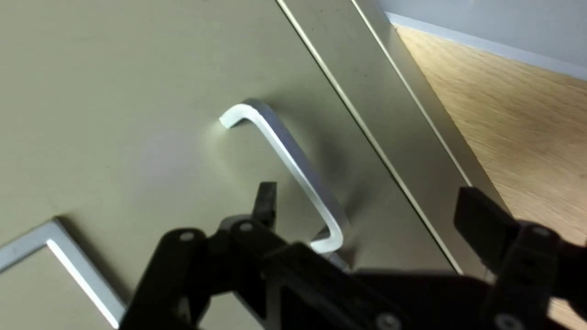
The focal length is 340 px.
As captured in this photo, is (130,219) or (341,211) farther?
(341,211)

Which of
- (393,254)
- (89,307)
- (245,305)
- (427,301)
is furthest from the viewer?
(393,254)

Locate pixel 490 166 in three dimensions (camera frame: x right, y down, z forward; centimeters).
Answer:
(20.1, 0.1, 34.8)

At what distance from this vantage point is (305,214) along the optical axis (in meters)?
0.21

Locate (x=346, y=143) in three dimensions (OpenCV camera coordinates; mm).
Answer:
(37, -17, 250)

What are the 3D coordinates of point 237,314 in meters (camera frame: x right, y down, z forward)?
(-0.029, 0.073, 0.165)

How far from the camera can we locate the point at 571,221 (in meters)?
0.33

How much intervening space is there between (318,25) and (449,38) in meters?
0.14

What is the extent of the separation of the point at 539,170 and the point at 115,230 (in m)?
0.36

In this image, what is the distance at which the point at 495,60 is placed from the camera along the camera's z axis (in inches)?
11.93

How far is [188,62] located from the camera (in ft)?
0.64

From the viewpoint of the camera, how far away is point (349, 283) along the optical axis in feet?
0.27

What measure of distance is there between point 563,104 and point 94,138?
1.144 ft

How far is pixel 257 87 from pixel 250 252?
138 millimetres

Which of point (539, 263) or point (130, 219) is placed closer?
point (539, 263)

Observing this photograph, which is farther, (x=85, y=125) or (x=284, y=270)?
(x=85, y=125)

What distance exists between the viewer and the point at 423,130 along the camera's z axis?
0.32 metres

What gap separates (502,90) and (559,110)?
0.153 ft

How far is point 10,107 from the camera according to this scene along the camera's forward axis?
0.462ft

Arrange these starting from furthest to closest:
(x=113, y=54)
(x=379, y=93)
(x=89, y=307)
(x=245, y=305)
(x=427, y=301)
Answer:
1. (x=379, y=93)
2. (x=113, y=54)
3. (x=89, y=307)
4. (x=245, y=305)
5. (x=427, y=301)

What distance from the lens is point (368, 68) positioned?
11.67 inches

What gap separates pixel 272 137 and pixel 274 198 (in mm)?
44

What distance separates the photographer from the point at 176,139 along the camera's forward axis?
17.5 cm
